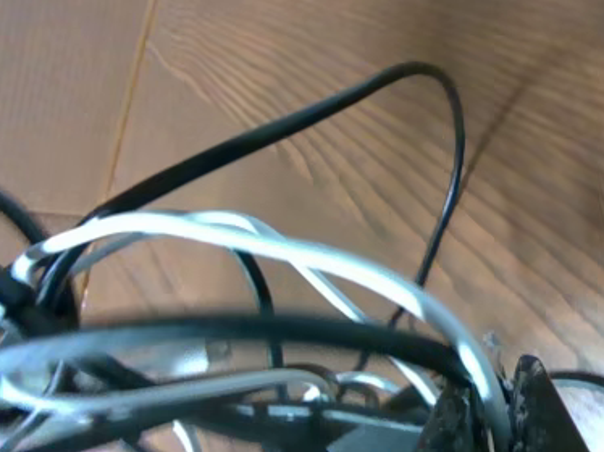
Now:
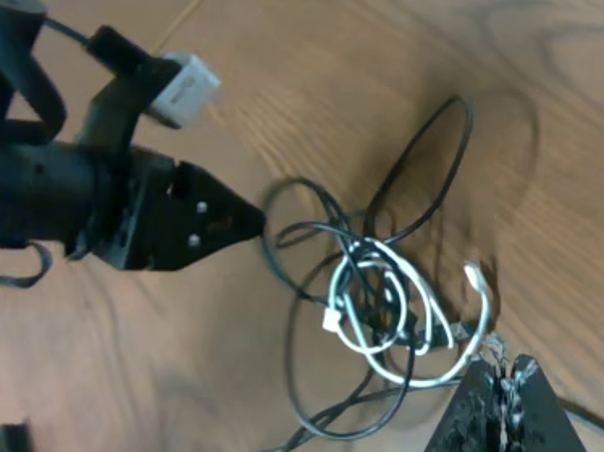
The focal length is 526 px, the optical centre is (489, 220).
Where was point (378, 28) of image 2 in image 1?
out of view
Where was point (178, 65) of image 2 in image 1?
moved
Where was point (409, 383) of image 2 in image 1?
hidden
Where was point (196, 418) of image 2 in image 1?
out of view
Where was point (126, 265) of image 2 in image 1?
moved
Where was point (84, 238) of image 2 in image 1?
moved
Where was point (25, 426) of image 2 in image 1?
out of view
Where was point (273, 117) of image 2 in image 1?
[249, 72]
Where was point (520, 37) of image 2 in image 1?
out of view
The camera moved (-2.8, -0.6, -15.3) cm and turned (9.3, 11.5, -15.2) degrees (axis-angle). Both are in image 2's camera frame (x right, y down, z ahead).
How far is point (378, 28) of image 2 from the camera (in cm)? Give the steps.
Same point in image 1: out of view, so can't triangulate
Estimated depth ≈ 56.8 cm
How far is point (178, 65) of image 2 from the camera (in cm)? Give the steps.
Same point in image 1: it moved, so can't triangulate
Estimated depth ≈ 31.2 cm
